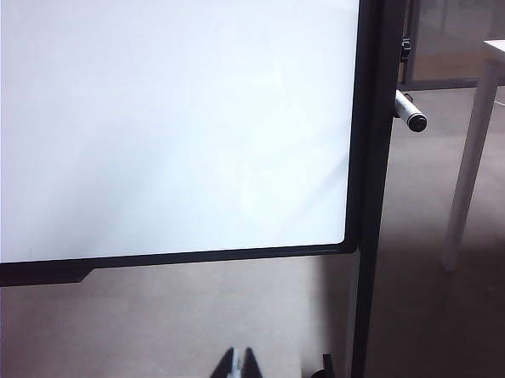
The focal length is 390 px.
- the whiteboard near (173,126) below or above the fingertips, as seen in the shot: Above.
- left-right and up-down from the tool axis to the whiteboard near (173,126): Left: 101 mm, then down: 56 mm.
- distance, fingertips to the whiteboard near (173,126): 326 mm.
